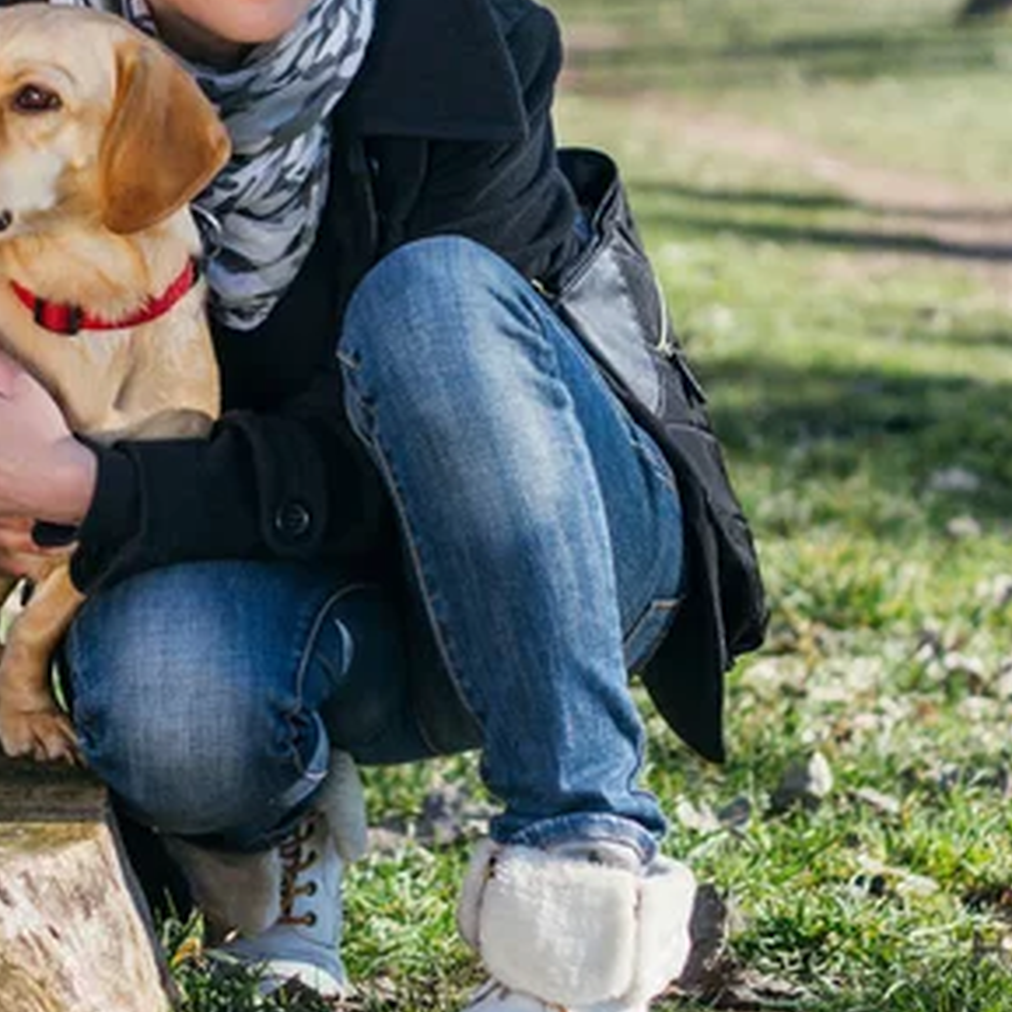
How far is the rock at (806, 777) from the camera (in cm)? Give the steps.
Opposite edges: (771, 792), (833, 792)
True span: about 11.0 cm
Span in the image = 833 - 771 = 62 px
Focal length: about 2550 px
Depth = focal length * true span / span in the image = 2550 * 11.0 / 62 = 452.4 cm
